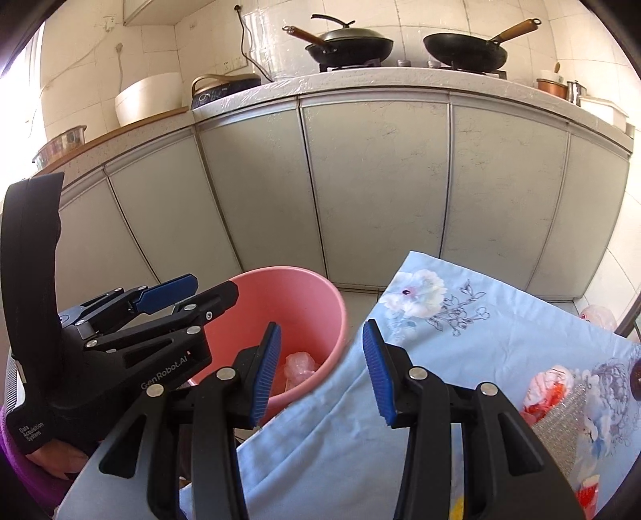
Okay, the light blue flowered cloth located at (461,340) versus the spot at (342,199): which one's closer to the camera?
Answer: light blue flowered cloth located at (461,340)
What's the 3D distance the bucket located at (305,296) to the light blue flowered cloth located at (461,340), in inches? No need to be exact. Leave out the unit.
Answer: 9
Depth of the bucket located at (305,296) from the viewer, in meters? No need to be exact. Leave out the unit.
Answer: 0.38
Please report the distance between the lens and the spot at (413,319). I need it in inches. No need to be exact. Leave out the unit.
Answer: 10
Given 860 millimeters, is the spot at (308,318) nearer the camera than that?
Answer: yep
